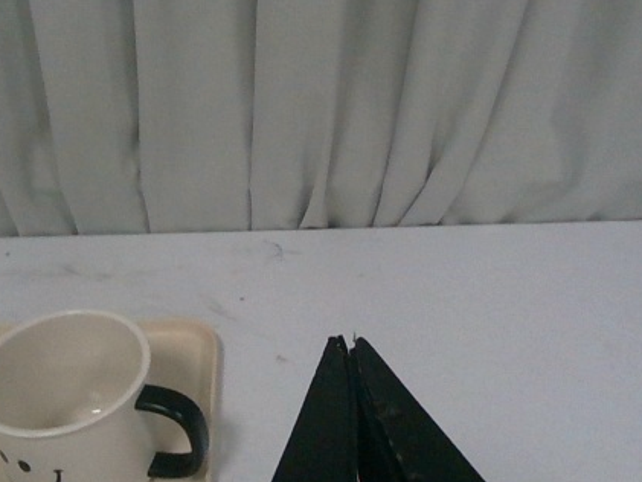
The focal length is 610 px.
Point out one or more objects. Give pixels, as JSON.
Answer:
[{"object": "mug", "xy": [73, 418]}]

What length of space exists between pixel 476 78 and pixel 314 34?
13.9 centimetres

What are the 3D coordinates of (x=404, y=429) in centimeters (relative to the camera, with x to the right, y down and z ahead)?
(1.0, 2.3, 7.7)

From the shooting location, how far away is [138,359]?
0.346 m

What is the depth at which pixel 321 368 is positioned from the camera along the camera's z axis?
9.0cm

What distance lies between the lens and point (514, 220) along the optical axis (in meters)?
0.628

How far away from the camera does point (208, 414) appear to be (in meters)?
0.405

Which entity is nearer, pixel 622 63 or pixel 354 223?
pixel 622 63

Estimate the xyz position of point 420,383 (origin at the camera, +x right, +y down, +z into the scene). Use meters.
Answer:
(0.070, 0.101, 0.445)

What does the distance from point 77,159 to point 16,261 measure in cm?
11.8

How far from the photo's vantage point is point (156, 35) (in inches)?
17.49

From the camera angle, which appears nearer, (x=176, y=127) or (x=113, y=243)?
(x=176, y=127)

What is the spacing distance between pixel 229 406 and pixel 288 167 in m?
0.219

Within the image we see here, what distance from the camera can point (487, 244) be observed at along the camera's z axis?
1.958 feet

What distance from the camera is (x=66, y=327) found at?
13.93 inches

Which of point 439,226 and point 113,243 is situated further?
point 439,226

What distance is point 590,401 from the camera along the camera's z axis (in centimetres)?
43.9

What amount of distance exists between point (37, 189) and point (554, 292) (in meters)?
0.467
